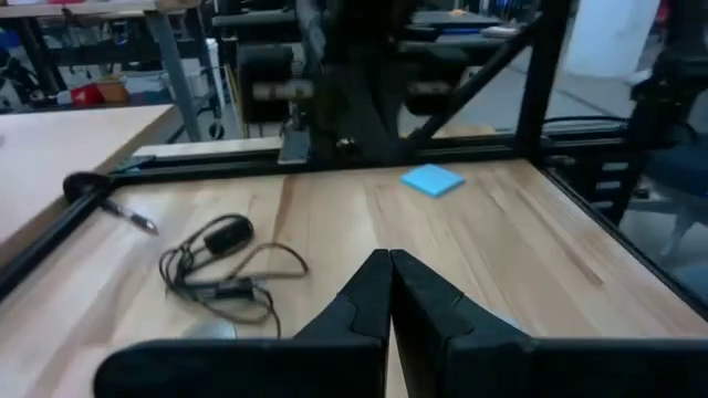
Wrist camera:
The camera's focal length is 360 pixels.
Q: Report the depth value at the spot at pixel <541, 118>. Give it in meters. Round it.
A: Somewhere near 0.61 meters.
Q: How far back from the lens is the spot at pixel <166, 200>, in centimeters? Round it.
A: 56 centimeters from the camera.
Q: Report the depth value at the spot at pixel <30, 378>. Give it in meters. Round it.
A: It's 0.31 meters away.
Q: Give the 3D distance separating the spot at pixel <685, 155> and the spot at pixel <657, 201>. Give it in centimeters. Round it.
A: I get 23 centimeters.
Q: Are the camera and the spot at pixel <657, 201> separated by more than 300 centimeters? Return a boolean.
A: false
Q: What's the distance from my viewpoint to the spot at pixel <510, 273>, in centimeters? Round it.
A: Its depth is about 40 centimeters.
